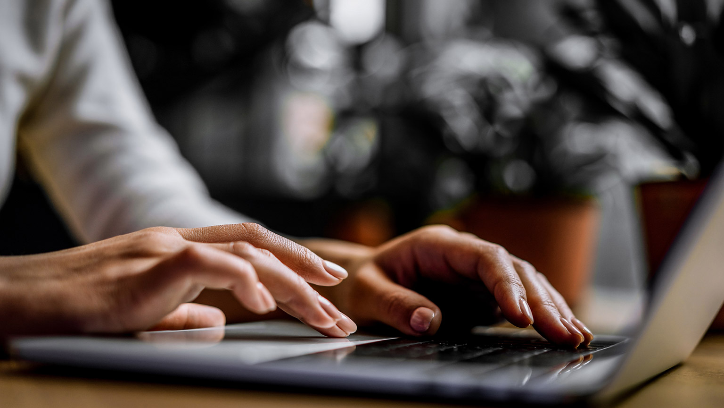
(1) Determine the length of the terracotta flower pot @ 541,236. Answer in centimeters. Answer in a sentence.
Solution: The real-world length of the terracotta flower pot @ 541,236 comes to approximately 13.2 cm.
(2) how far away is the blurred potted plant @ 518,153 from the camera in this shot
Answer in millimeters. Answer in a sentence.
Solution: The z-distance from the camera to the blurred potted plant @ 518,153 is 727 mm.
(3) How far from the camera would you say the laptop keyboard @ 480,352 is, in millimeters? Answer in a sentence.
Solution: From the lens, the laptop keyboard @ 480,352 is about 292 mm away.
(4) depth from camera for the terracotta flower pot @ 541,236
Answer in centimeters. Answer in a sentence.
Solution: The terracotta flower pot @ 541,236 is at a depth of 67.0 cm.
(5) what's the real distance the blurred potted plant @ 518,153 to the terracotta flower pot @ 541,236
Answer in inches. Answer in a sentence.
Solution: The blurred potted plant @ 518,153 and the terracotta flower pot @ 541,236 sit about 4.0 in from each other.
